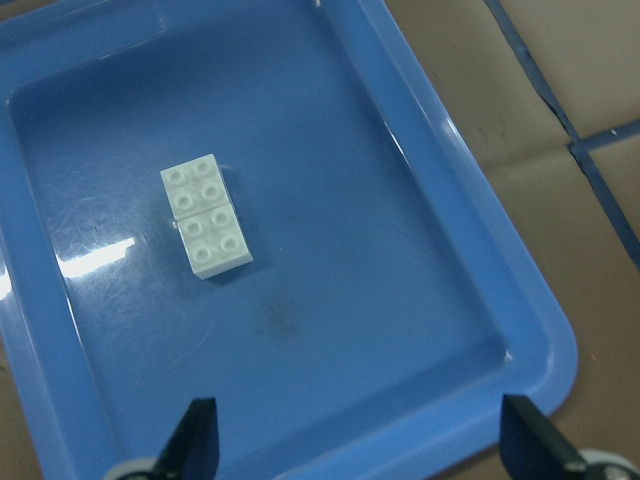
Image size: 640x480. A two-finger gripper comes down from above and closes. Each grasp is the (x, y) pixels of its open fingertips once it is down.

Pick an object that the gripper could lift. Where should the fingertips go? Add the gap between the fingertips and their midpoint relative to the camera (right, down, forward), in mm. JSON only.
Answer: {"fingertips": [[164, 236], [252, 203]], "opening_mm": 55, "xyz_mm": [-67, -12, 276]}

